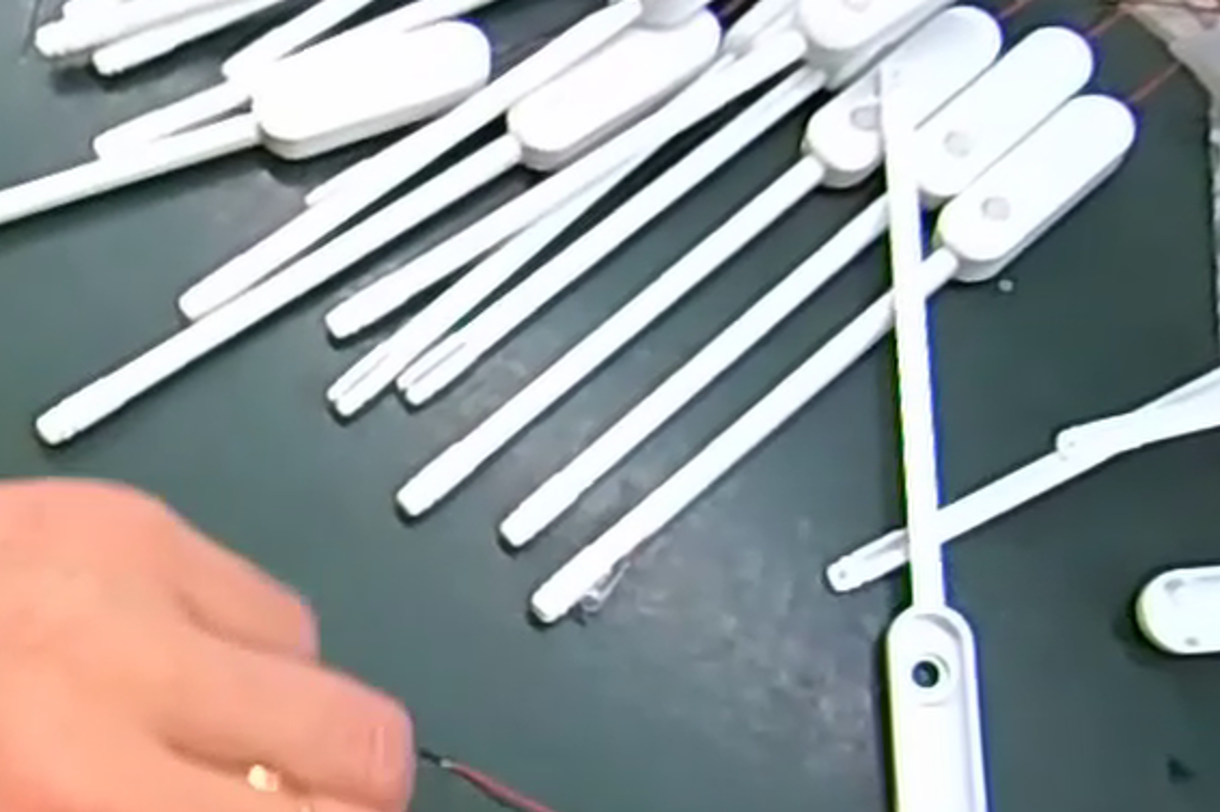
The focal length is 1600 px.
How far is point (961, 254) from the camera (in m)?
0.285
